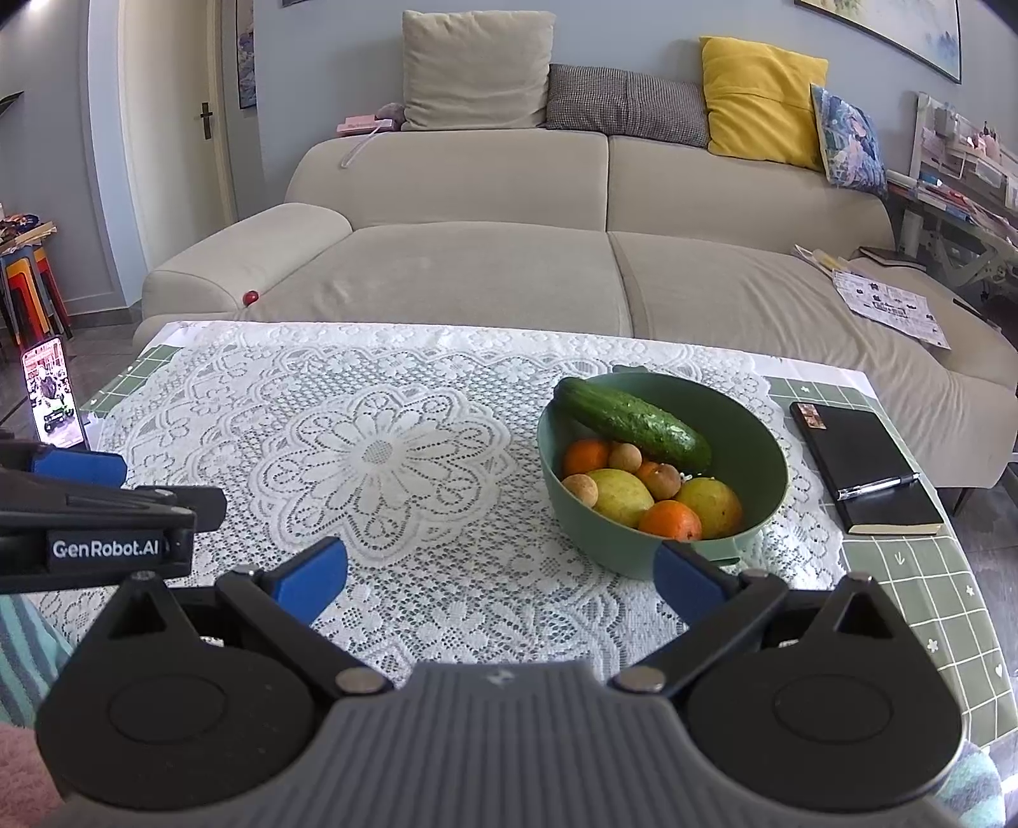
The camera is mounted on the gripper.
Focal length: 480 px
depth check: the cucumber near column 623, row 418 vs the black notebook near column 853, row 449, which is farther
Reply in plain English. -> In terms of distance to the camera, between the cucumber near column 623, row 418 and the black notebook near column 853, row 449 the larger belongs to the black notebook.
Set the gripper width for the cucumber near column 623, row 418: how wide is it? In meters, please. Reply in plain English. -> To fit around the cucumber near column 623, row 418, the fingers should spread 0.037m.
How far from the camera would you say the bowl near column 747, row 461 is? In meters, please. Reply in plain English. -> The camera sees the bowl near column 747, row 461 at a depth of 0.375m.
